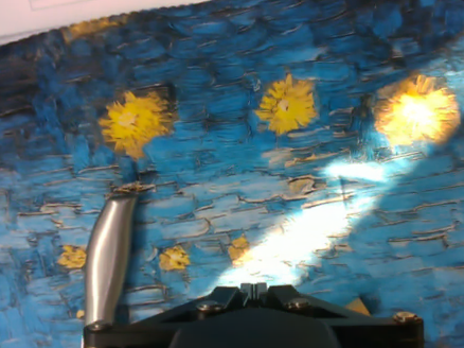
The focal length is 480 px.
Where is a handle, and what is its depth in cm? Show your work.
Location: (108, 248)
Opposite edges: (87, 256), (128, 262)
Apparent span = √((128 − 87)² + (262 − 256)²) = 41 px
Actual span ≈ 3.1 cm
Distance from the camera = focal length × actual span ÷ apparent span = 480 × 3.1 ÷ 41 = 36.3 cm
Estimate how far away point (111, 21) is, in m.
0.373
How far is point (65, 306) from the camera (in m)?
0.394
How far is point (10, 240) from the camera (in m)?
0.387
